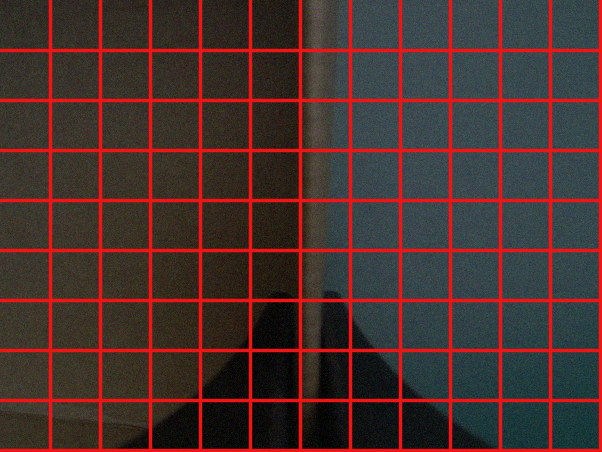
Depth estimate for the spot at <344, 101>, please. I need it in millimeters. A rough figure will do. 273 mm
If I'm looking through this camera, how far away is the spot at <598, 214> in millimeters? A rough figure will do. 281 mm
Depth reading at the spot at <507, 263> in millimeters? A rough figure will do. 276 mm
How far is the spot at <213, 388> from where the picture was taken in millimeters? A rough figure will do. 76 mm
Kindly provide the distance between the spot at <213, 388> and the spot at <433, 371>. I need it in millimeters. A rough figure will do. 228 mm
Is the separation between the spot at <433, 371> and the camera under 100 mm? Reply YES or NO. NO
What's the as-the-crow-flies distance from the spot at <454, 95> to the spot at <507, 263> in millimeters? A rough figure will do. 105 mm
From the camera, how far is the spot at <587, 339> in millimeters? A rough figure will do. 279 mm
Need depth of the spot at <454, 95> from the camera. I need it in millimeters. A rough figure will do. 279 mm
